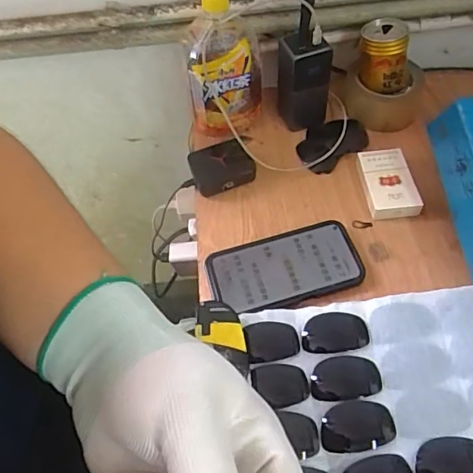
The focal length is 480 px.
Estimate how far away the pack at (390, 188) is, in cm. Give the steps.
Edge pixels: (382, 149), (399, 218)
Physical span parallel to the image plane ≈ 8.6 cm
Span in the image = √((399 − 382)² + (218 − 149)²) = 71 px
Depth = focal length × physical span / span in the image = 480 × 8.6 / 71 = 58.1 cm
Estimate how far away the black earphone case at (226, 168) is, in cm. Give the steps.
Edge pixels: (193, 180), (254, 161)
Physical span parallel to the image plane ≈ 8.1 cm
Span in the image = √((254 − 193)² + (180 − 161)²) = 64 px
Depth = focal length × physical span / span in the image = 480 × 8.1 / 64 = 60.8 cm
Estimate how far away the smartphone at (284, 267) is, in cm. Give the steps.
Edge pixels: (211, 294), (358, 253)
Physical span parallel to the image plane ≈ 16.5 cm
Span in the image = √((358 − 211)² + (294 − 253)²) = 153 px
Depth = focal length × physical span / span in the image = 480 × 16.5 / 153 = 51.8 cm
